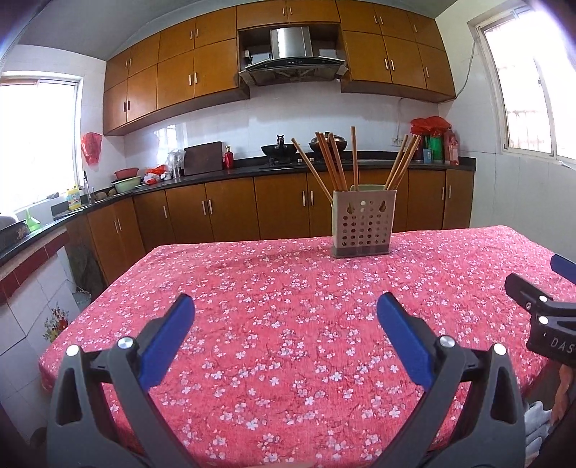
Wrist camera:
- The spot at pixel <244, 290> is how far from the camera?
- 1.2 ft
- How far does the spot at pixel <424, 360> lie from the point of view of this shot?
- 0.2 ft
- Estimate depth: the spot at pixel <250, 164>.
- 6.9 ft
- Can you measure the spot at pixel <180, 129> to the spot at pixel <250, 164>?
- 3.0 ft
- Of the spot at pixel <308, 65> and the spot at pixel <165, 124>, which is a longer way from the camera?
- the spot at pixel <165, 124>
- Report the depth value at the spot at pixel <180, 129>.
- 6.5 ft
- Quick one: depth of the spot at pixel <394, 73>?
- 4.5 ft
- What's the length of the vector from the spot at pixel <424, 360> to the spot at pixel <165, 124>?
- 8.8 ft
